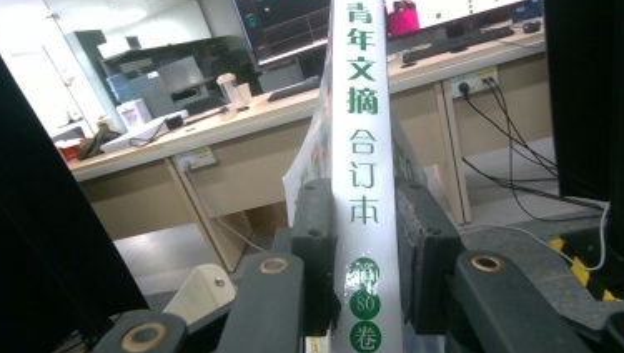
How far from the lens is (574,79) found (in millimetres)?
1045

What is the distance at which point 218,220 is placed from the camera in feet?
5.803

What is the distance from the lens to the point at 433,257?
74 millimetres

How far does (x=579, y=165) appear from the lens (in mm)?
1191

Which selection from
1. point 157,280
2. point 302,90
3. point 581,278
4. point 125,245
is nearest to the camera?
point 581,278

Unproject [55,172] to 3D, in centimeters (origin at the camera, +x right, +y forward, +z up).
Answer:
(-91.2, 131.9, 1.5)

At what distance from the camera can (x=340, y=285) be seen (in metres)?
0.085

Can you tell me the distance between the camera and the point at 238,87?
5.742ft

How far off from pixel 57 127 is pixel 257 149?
3.837 metres

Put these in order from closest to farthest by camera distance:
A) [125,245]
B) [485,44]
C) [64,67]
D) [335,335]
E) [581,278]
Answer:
[335,335], [581,278], [485,44], [125,245], [64,67]

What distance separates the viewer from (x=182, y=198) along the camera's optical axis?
166.2 centimetres

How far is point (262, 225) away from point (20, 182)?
1060 millimetres

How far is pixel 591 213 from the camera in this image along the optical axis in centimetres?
140.1

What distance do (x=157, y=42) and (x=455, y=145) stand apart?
4151 mm

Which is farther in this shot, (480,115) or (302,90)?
(302,90)

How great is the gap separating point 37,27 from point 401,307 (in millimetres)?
5288

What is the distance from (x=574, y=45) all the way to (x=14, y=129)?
5.835ft

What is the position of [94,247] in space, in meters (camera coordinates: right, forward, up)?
(-0.856, 1.446, -0.279)

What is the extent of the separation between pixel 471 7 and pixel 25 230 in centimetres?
194.5

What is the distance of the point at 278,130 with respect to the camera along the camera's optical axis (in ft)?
4.822

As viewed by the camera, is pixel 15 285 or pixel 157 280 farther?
pixel 157 280

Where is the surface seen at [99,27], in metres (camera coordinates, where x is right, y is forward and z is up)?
(-2.453, 4.274, 1.721)

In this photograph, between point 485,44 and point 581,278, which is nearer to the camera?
point 581,278
